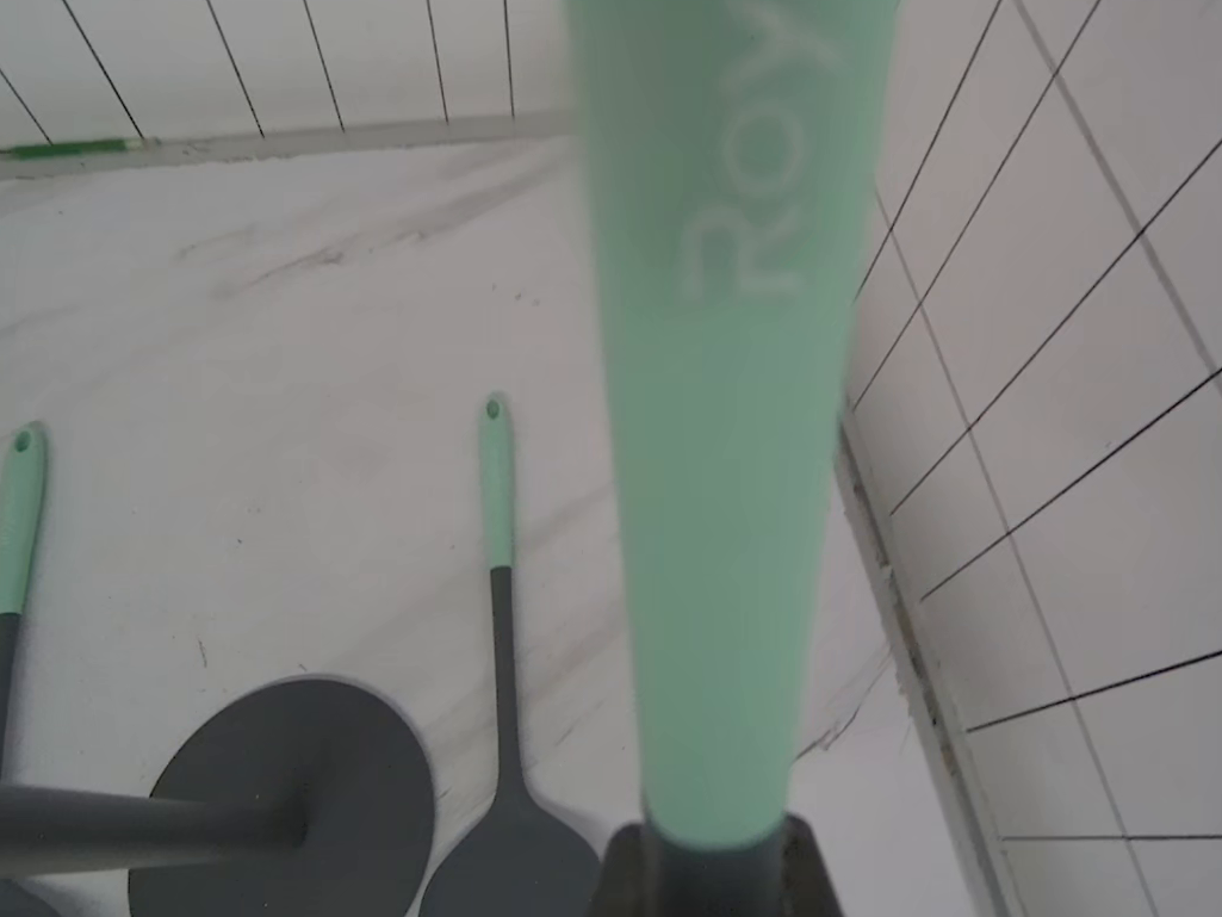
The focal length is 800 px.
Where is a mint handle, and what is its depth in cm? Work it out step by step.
Location: (29, 448)
Edge pixels: (4, 612), (31, 422)
Size in pixels = √((31 − 4)² + (612 − 422)²) = 192 px
Real size ≈ 10.2 cm
Distance from the camera = focal length × real size ÷ size in pixels = 800 × 10.2 ÷ 192 = 42.5 cm
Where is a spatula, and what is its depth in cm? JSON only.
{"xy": [506, 896], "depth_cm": 39.2}
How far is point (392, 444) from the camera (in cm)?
49.6
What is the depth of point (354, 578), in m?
0.458
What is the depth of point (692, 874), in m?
0.067
